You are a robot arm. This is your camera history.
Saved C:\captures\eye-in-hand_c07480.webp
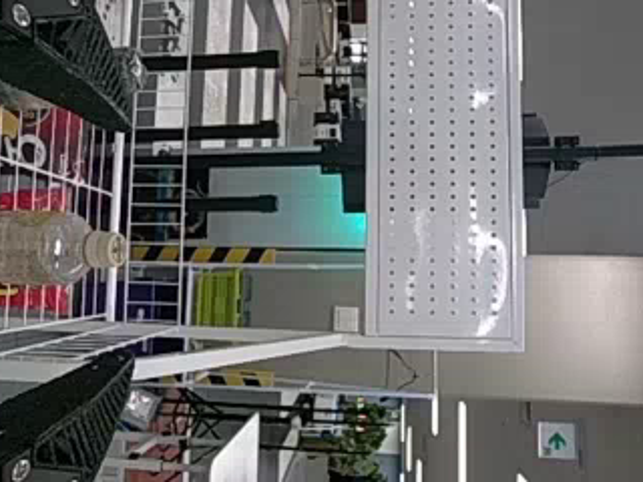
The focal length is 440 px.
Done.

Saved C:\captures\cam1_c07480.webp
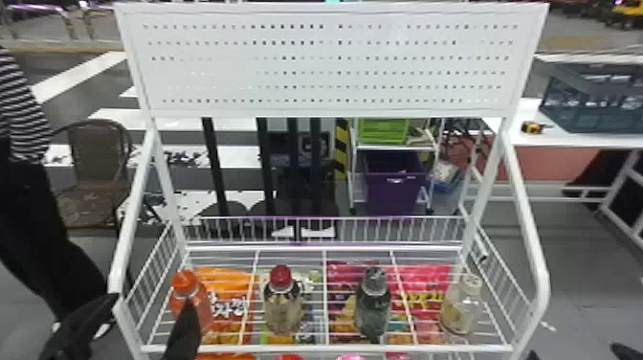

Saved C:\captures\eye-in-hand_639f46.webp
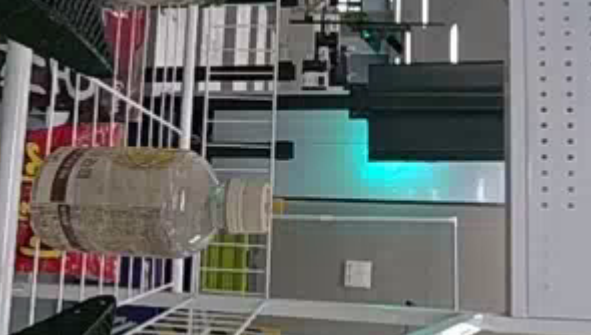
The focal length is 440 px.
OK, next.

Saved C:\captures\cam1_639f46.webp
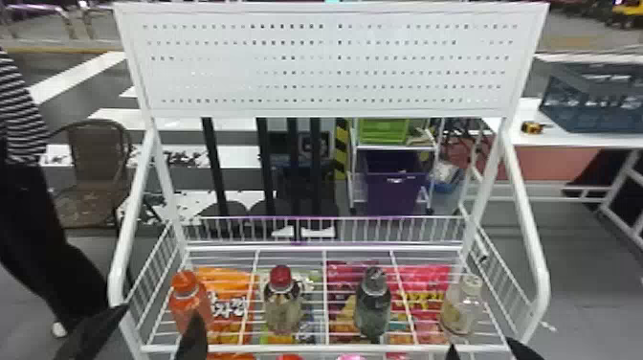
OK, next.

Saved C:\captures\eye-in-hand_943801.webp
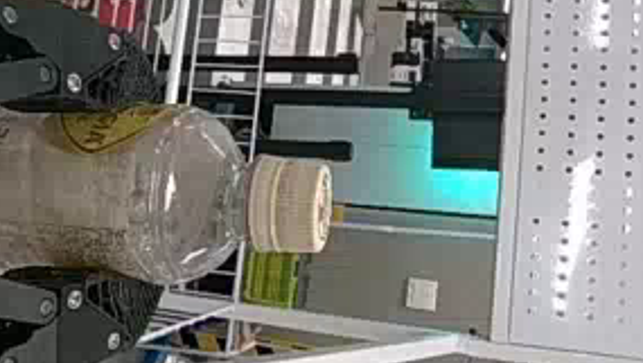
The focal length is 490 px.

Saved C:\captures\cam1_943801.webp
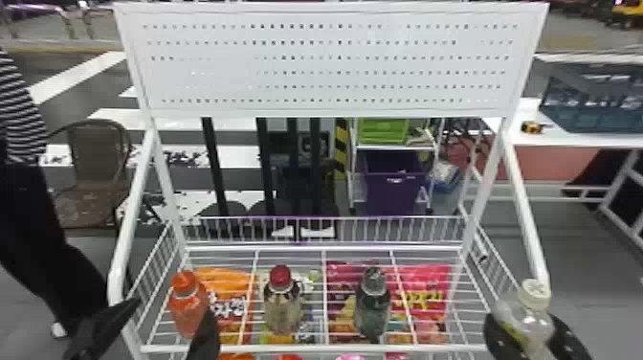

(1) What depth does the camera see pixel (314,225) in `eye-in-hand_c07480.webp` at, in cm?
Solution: 229 cm
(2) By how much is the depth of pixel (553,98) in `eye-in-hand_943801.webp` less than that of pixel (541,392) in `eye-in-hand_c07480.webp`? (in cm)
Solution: 162 cm
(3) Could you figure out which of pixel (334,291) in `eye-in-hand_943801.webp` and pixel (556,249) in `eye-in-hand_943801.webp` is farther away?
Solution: pixel (334,291) in `eye-in-hand_943801.webp`
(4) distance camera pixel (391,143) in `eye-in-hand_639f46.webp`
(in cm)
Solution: 146 cm
